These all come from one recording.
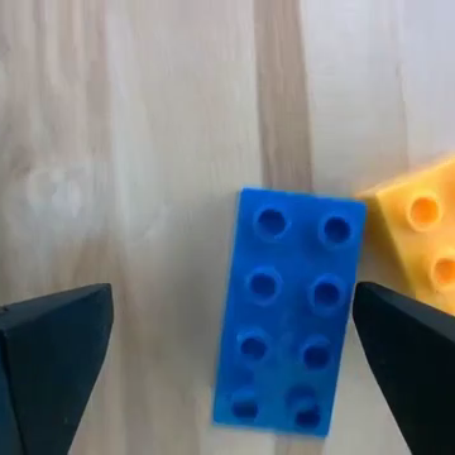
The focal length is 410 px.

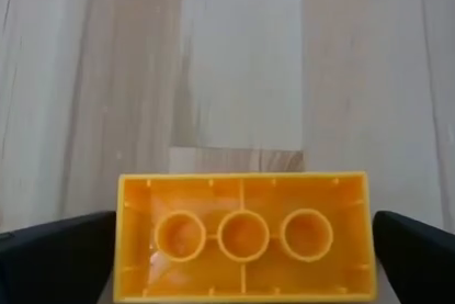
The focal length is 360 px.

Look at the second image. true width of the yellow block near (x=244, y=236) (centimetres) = 3.1
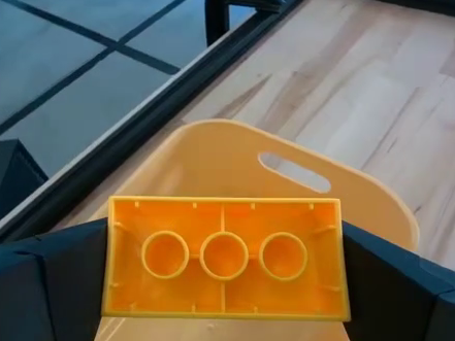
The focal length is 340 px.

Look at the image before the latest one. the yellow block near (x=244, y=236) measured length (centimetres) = 6.2
